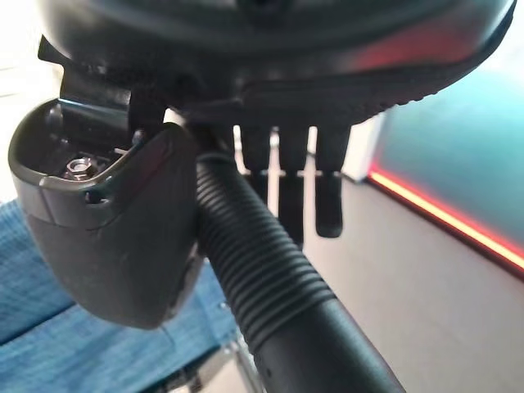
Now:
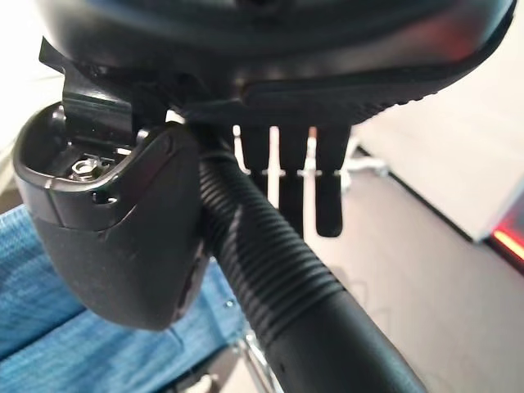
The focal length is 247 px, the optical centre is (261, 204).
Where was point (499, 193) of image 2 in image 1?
[368, 143]
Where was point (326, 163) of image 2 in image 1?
on the gripper
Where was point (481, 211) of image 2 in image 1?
[361, 160]
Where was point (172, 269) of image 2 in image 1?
on the gripper
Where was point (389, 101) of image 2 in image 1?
on the gripper
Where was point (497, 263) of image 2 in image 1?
[380, 198]
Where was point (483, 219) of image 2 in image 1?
[363, 165]
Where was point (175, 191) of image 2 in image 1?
on the gripper
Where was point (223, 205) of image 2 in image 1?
moved
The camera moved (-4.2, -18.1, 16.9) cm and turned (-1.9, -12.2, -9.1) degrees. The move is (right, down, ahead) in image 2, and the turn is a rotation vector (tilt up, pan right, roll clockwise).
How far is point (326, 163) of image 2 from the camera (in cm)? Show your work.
In image 1: it moves with the camera, so can't triangulate
Depth by eye ~ 12.5 cm
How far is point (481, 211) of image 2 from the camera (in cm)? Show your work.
In image 1: (361, 160)
Lens distortion: small
Without the rotation = (361, 160) rotated by (1.9, 12.2, 9.1) degrees = (437, 169)
Parallax in x = 437 - 481 = -44 px
Pixels from centre = 437 - 261 = 176 px
Depth = (focal length * move right - pixels from centre * move ahead) / parallax = (247 * (-4.2) - 176 * 16.9) / (-44) = (-1037.4 - 2974.4) / (-44) = -4011.8 / (-44) = 91.2 cm
